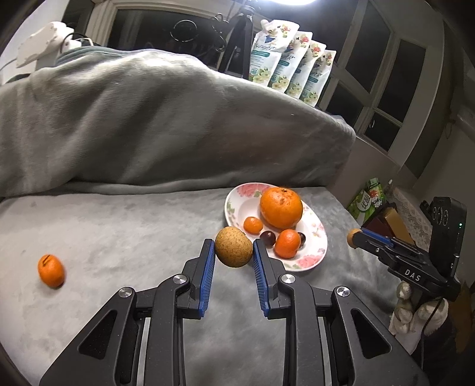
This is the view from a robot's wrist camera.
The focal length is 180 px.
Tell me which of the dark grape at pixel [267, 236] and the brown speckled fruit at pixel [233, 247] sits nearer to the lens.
the brown speckled fruit
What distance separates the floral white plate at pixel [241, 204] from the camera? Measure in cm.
29 centimetres
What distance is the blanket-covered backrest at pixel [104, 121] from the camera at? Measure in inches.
7 inches
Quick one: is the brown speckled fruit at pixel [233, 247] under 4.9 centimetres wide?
yes
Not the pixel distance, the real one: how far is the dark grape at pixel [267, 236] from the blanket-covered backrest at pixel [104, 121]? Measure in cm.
27 centimetres
